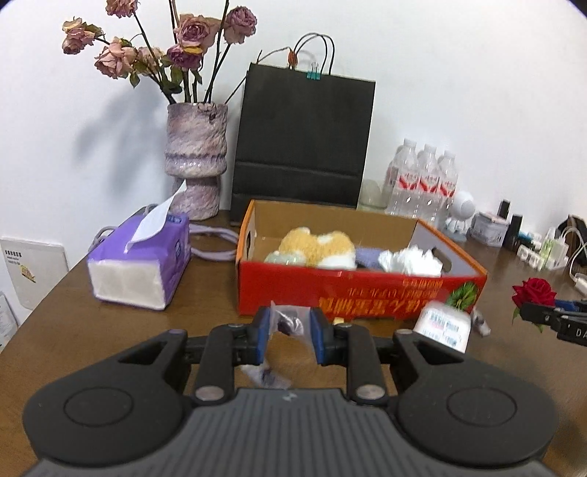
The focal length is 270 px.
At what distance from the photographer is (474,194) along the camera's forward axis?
0.687 meters

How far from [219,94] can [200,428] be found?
64.4cm

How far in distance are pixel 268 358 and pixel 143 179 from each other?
57.1 cm

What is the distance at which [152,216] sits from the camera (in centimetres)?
29.1

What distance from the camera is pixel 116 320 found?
0.256m

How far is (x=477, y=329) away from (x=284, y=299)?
277mm

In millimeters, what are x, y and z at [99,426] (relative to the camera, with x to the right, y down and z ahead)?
(-41, 38, 38)

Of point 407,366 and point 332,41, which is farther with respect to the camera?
point 332,41

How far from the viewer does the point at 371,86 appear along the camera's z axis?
1.476 ft

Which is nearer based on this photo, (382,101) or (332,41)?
(332,41)

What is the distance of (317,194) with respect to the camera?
54.2 centimetres

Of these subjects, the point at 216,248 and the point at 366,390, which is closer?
the point at 366,390

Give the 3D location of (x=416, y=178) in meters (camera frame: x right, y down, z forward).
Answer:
(0.305, -0.164, 0.602)

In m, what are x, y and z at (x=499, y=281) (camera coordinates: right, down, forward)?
(0.440, 0.074, 0.454)

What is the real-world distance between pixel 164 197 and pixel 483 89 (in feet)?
3.078

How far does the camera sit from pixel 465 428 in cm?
4.0

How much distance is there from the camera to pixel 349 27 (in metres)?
0.486

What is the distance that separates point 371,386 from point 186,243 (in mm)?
359

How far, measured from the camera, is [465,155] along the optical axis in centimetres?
63.6

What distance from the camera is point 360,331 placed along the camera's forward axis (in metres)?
0.097

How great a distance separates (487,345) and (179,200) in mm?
598

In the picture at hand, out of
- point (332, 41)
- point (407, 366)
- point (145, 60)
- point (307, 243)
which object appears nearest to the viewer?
point (407, 366)

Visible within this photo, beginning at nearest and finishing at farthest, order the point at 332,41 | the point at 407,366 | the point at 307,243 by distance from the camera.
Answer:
the point at 407,366, the point at 307,243, the point at 332,41
